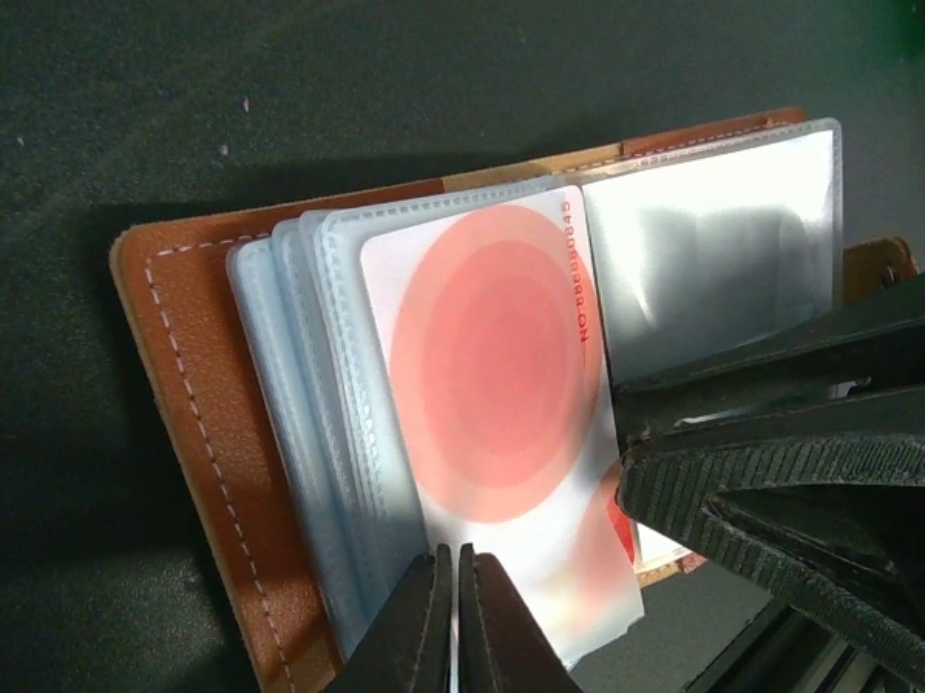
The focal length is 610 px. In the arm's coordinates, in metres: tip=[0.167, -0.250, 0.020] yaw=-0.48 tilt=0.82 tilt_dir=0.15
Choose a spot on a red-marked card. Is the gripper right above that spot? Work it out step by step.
Red-marked card: at (482, 294)
Where the gripper would land: (392, 559)
Error right in the picture ≈ 0.004 m
Error up in the picture ≈ 0.046 m
Picture right, in the arm's axes = (cos(yaw), sin(yaw)) = (cos(-0.48), sin(-0.48)) = (0.887, -0.462)
Picture up, in the arm's axes = (-sin(yaw), cos(yaw)) = (0.462, 0.887)
Move = error right × picture right + error up × picture up = 0.004 × (0.887, -0.462) + 0.046 × (0.462, 0.887) = (0.025, 0.039) m
Goal = tip + move = (0.167, -0.250) + (0.025, 0.039) = (0.192, -0.211) m
Distance to move = √(0.025² + 0.039²) = 0.046 m
Lined up (within 0.02 m)? 0.046 ≥ 0.02, so no
